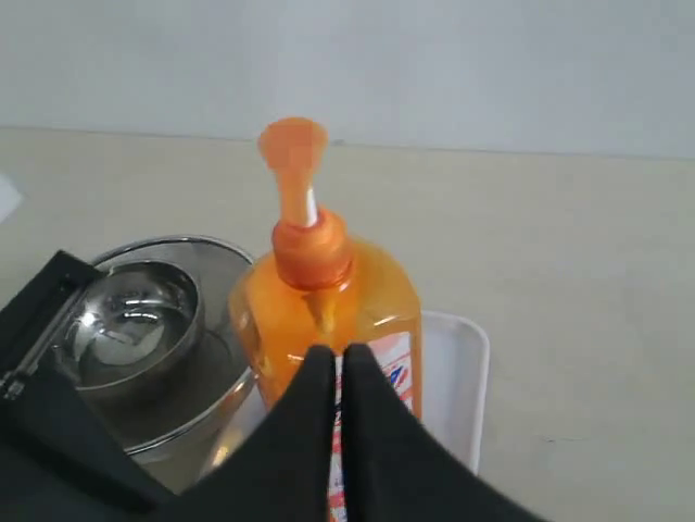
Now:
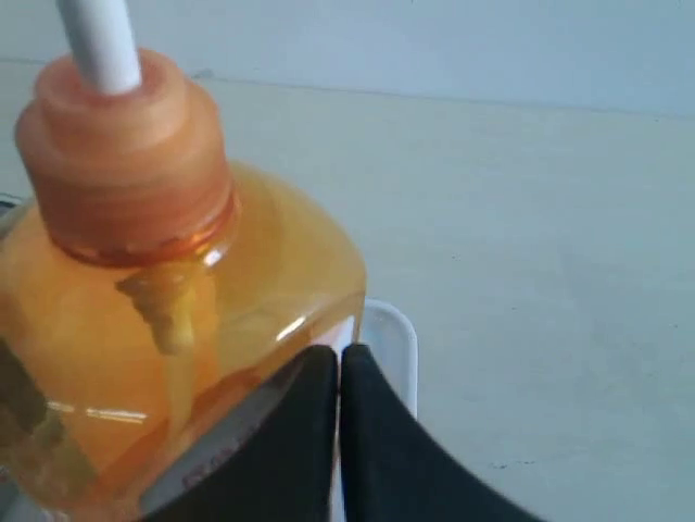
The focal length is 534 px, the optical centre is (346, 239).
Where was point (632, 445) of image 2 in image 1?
[659, 434]
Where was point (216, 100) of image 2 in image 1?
[349, 156]
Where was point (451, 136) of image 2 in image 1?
[540, 181]
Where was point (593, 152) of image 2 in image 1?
[674, 194]
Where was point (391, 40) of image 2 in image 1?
[488, 105]
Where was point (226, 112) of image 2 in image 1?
[356, 166]
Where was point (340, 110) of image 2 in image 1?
[446, 161]
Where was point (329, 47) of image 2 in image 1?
[437, 112]
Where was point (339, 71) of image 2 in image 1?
[446, 130]
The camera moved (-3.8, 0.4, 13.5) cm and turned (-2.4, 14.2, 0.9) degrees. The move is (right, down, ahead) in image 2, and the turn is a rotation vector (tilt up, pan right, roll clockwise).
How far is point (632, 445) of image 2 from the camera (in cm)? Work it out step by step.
Match in image 1: (659, 434)
Lens distortion: small
With the camera's turn undone = (659, 434) rotated by (2.4, -14.2, -0.9) degrees = (501, 387)
Disparity in x = 501 − 632 = -131 px
Pixels from centre = 501 − 346 = 155 px
Depth = (focal length × move right − pixels from centre × move ahead) / disparity = (534 × (-3.8) − 155 × 13.5) / (-131) = (-2029.2 − 2092.5) / (-131) = -4121.7 / (-131) = 31.5 cm
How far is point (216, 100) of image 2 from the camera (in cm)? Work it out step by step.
Match in image 1: (349, 156)
Lens distortion: small
With the camera's turn undone = (349, 156) rotated by (2.4, -14.2, -0.9) degrees = (212, 131)
Disparity in y = 131 − 100 = 31 px
Pixels from centre = 131 − 239 = -108 px
Depth = (focal length × move down − pixels from centre × move ahead) / disparity = (534 × 0.4 − (-108) × 13.5) / 31 = (213.6 − (-1458)) / 31 = 1671.6 / 31 = 53.9 cm
